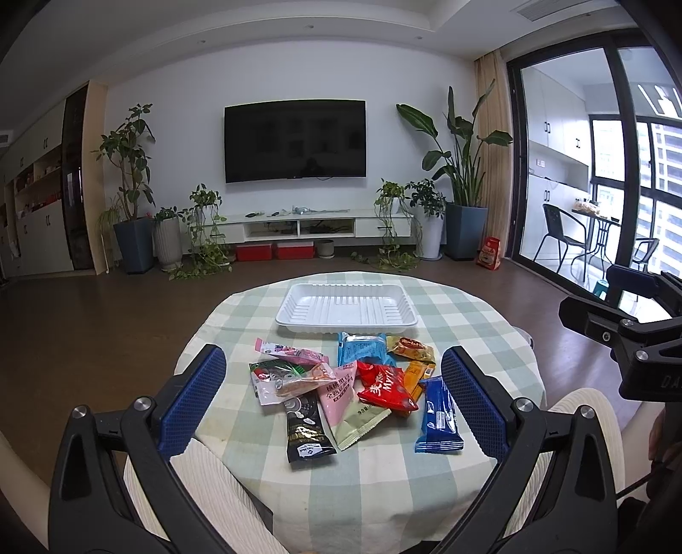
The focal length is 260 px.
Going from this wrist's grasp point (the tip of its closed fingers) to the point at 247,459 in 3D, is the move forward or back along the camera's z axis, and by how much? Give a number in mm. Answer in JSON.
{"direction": "forward", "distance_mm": 120}

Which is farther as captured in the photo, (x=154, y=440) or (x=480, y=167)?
(x=480, y=167)

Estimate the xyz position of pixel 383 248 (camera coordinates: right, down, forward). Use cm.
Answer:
(48.2, -23.1, 239.7)

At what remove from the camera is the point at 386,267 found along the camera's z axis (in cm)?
223.4

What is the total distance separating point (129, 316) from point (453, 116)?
128.56 inches

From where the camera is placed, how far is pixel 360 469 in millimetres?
243

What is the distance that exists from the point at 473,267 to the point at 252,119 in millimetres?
2512

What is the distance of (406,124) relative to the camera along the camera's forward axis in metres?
2.243

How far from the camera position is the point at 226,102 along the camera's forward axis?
204.0 cm

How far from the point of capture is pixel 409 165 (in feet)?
7.865

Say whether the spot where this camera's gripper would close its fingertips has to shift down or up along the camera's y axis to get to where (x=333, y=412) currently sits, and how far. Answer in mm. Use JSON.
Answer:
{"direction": "down", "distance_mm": 153}

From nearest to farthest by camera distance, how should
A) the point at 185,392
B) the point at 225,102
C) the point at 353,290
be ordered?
the point at 185,392, the point at 353,290, the point at 225,102

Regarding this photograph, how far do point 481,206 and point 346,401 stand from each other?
103.72 inches

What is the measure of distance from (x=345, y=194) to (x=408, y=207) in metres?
0.625

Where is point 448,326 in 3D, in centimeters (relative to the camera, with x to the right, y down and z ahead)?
(25.7, 11.5, 52.8)

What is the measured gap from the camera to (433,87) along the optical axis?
2098 mm

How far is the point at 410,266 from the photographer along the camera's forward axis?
225.8 cm

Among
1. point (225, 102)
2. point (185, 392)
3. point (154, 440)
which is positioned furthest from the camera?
point (225, 102)

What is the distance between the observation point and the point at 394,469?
0.786ft

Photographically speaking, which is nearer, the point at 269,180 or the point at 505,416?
the point at 505,416

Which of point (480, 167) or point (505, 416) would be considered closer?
point (505, 416)

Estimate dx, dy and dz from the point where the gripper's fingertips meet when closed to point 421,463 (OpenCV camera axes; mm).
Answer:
(109, 193, 111)

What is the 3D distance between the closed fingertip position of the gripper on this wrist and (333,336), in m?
0.392

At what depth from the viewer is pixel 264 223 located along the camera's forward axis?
8.085 feet

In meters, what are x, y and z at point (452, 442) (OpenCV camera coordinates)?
(0.155, 0.215, 0.258)

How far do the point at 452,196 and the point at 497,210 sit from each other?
19.70 inches

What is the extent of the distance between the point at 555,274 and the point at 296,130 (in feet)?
9.314
